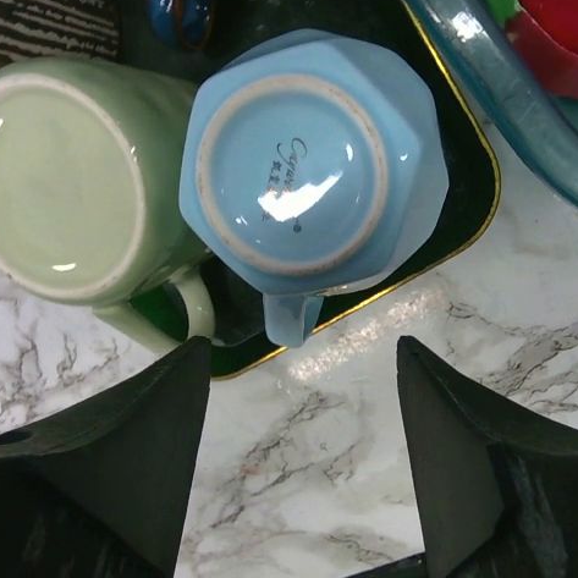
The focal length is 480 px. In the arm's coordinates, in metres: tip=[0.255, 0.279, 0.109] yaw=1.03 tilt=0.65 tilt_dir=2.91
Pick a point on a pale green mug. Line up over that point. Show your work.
Pale green mug: pixel (50, 193)
Spot straight below the gripper: (346, 287)
Offset right in the image ≈ -0.082 m
Offset up in the image ≈ 0.047 m
Image right, in the arm's axes = (cos(yaw), sin(yaw)) = (cos(1.03), sin(1.03)) = (0.515, 0.857)
Image up, in the arm's axes = (-sin(yaw), cos(yaw)) = (-0.857, 0.515)
Move = offset right × image right + offset up × image up = -0.082 × (0.515, 0.857) + 0.047 × (-0.857, 0.515) = (-0.083, -0.046) m
New position = tip + move = (0.255, 0.279) + (-0.083, -0.046) = (0.172, 0.233) m
Distance to move = √((-0.083)² + (-0.046)²) = 0.095 m
Lined up already (within 0.02 m)? 0.095 ≥ 0.02, so no
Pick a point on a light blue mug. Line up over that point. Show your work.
Light blue mug: pixel (301, 163)
Spot straight below the gripper: (346, 287)
Offset right in the image ≈ 0.006 m (as if seen from straight overhead; perspective puts the point's pixel left of the landing spot)
Offset up in the image ≈ 0.056 m
Image right, in the arm's axes = (cos(yaw), sin(yaw)) = (cos(1.03), sin(1.03)) = (0.515, 0.857)
Image up, in the arm's axes = (-sin(yaw), cos(yaw)) = (-0.857, 0.515)
Move = offset right × image right + offset up × image up = 0.006 × (0.515, 0.857) + 0.056 × (-0.857, 0.515) = (-0.045, 0.034) m
New position = tip + move = (0.255, 0.279) + (-0.045, 0.034) = (0.210, 0.313) m
Distance to move = √((-0.045)² + 0.034²) = 0.056 m
Lined up already (within 0.02 m)? 0.056 ≥ 0.02, so no
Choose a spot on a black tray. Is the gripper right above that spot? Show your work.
Black tray: pixel (469, 221)
Spot straight below the gripper: (346, 287)
Offset right in the image ≈ 0.053 m
Offset up in the image ≈ 0.031 m
Image right, in the arm's axes = (cos(yaw), sin(yaw)) = (cos(1.03), sin(1.03)) = (0.515, 0.857)
Image up, in the arm's axes = (-sin(yaw), cos(yaw)) = (-0.857, 0.515)
Move = offset right × image right + offset up × image up = 0.053 × (0.515, 0.857) + 0.031 × (-0.857, 0.515) = (0.001, 0.061) m
New position = tip + move = (0.255, 0.279) + (0.001, 0.061) = (0.256, 0.340) m
Distance to move = √(0.001² + 0.061²) = 0.061 m
Lined up (within 0.02 m)? 0.061 ≥ 0.02, so no
